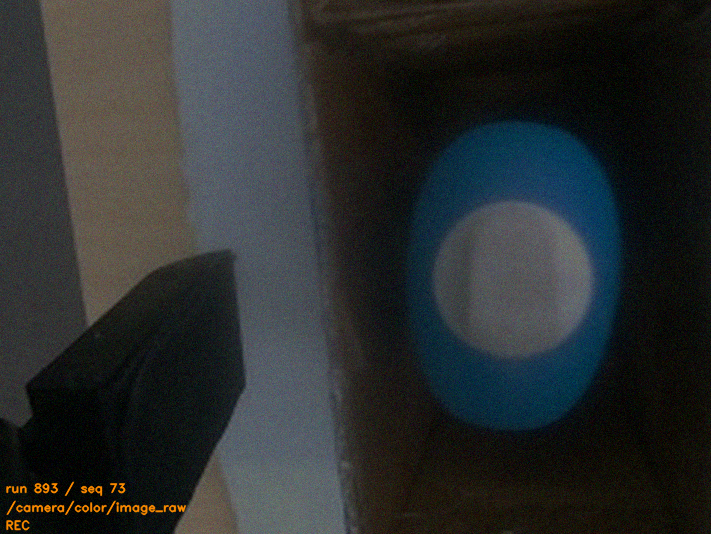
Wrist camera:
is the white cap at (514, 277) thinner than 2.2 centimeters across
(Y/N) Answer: N
